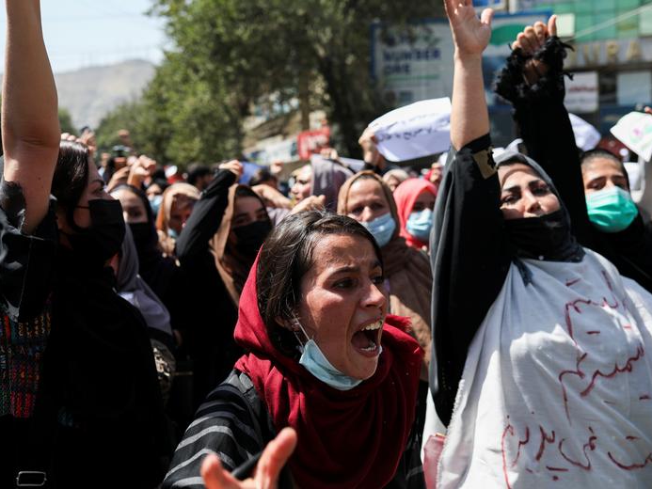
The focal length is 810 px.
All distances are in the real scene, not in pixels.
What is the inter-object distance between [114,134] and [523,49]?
7148 centimetres

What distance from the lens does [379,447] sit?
2.09 m

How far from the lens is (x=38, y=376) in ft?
6.93

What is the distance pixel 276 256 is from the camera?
6.87 feet

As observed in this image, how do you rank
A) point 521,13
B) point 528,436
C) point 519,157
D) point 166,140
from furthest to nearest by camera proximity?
point 166,140, point 521,13, point 519,157, point 528,436

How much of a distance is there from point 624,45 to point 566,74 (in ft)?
141

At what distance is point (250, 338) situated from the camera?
205 centimetres

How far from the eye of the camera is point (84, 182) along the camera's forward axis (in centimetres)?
244

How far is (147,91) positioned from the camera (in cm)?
4408

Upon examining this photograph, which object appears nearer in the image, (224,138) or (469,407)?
(469,407)

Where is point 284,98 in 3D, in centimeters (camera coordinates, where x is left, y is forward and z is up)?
(118, 2310, 416)

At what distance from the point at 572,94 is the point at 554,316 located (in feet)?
108

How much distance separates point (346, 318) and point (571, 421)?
0.87m

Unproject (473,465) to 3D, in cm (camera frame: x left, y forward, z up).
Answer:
(-45, 246, -67)

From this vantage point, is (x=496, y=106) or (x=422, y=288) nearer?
(x=422, y=288)

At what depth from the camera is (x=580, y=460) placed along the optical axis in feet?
7.92

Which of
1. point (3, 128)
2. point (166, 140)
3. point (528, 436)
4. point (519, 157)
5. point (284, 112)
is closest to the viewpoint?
point (3, 128)

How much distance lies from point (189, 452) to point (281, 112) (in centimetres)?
2394

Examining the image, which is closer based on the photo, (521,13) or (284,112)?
(521,13)

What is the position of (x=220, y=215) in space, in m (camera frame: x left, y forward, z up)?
(0.53, 4.06, 0.14)

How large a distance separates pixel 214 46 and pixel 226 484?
21654 millimetres

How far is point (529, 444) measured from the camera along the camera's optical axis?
242cm

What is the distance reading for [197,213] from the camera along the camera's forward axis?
4050mm
